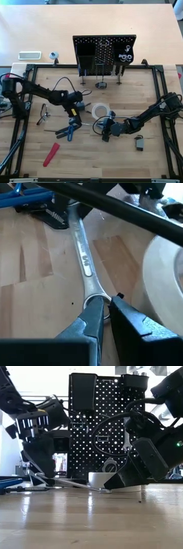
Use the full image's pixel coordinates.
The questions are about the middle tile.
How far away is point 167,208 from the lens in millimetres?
174

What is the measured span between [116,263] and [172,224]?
0.216ft

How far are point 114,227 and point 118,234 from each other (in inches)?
0.41

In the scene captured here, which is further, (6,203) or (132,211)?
(6,203)

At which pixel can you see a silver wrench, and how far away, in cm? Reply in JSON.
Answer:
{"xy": [82, 254], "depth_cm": 12.7}

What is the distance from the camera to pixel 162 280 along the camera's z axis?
0.085 meters

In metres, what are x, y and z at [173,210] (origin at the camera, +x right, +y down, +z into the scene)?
(0.088, -0.068, 0.175)

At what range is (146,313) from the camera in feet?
0.276

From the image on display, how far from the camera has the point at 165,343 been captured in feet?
0.137

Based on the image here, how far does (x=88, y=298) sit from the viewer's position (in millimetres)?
104

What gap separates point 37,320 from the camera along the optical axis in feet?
0.318

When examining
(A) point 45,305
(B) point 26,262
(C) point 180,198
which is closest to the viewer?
(A) point 45,305

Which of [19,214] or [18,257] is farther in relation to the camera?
[19,214]

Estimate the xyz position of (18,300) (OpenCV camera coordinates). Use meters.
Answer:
(-0.046, 0.017, 0.104)

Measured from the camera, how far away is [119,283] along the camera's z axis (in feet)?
0.373

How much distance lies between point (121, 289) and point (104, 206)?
5.9cm

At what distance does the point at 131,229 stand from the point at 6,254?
4.34 inches

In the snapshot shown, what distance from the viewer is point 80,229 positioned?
145 millimetres
